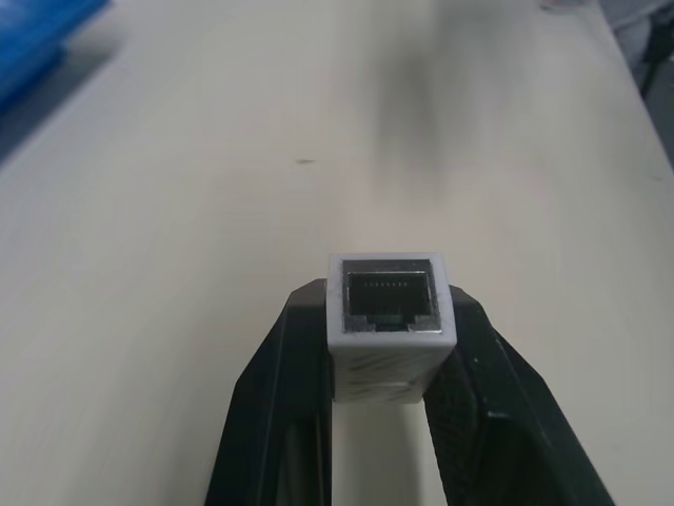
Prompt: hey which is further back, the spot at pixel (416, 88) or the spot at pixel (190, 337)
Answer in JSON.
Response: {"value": "spot at pixel (416, 88)"}

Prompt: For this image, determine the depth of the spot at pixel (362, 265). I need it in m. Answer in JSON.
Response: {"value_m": 0.071}

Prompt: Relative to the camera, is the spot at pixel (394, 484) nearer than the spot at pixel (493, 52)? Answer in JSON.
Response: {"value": true}

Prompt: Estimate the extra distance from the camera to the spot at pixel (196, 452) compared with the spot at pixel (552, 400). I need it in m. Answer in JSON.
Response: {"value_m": 0.040}

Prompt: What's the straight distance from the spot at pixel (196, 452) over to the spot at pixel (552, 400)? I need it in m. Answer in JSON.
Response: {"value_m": 0.083}

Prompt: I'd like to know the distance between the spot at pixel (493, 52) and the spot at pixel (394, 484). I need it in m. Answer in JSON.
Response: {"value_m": 0.231}

